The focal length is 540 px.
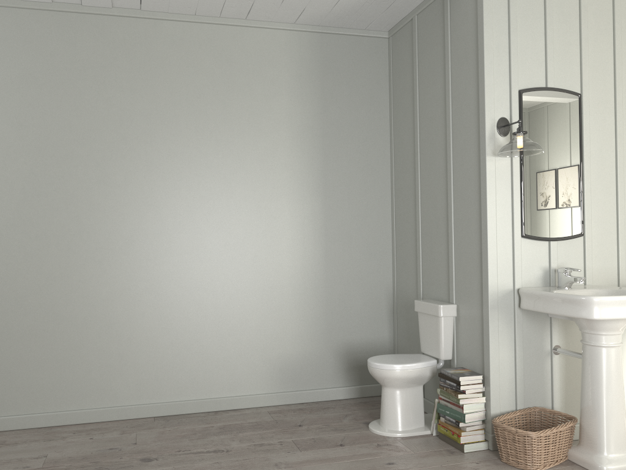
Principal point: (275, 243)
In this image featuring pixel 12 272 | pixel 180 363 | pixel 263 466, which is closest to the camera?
pixel 263 466

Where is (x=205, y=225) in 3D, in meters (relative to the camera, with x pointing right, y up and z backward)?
(-0.49, 0.13, -3.80)

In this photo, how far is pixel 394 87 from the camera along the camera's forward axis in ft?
13.4

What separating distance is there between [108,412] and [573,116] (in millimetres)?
3444

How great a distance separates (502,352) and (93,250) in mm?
2623

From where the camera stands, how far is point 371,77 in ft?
13.5

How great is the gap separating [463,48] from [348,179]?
123 cm

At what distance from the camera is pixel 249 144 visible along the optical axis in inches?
153

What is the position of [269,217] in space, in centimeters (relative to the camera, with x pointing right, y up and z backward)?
(-4, 19, -392)

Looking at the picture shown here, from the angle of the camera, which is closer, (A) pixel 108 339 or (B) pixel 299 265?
(A) pixel 108 339

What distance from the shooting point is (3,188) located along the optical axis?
3.49 meters

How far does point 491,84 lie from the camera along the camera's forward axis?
9.90 ft

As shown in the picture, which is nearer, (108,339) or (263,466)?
(263,466)

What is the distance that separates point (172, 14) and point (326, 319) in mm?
2422

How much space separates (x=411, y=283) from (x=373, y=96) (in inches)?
57.0

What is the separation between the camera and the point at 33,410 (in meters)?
3.52

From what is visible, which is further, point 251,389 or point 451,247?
point 251,389

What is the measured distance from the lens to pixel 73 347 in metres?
3.59

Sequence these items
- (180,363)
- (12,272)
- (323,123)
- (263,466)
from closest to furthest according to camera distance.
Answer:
(263,466) → (12,272) → (180,363) → (323,123)

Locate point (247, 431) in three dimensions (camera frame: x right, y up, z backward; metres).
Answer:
(-0.17, -1.18, -3.38)

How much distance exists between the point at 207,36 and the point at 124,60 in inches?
23.8

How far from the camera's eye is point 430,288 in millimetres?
3626

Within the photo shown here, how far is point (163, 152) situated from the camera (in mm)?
3734
